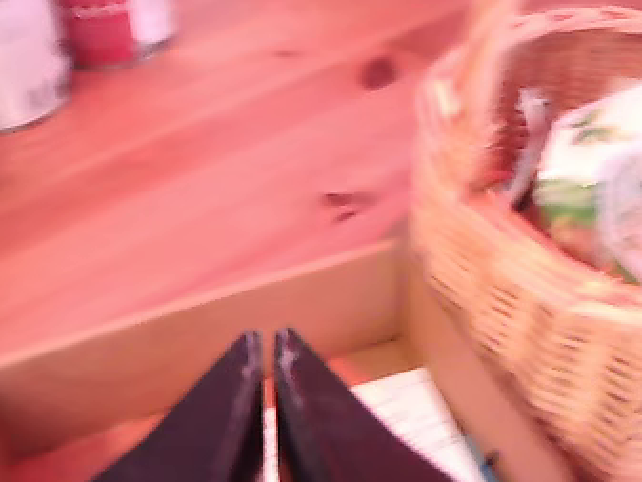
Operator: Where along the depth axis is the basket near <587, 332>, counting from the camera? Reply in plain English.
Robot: The camera is 31.3 centimeters from the basket near <587, 332>.
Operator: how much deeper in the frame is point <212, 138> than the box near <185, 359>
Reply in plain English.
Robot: It's 17.5 centimeters deeper.
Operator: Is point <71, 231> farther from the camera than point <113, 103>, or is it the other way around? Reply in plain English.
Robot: Point <113, 103> sits farther back.
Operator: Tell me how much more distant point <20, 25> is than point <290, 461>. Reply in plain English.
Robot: It's 42.1 centimeters farther away.
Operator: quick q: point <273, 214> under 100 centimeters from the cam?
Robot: yes
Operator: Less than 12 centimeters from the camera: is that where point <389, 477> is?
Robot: yes
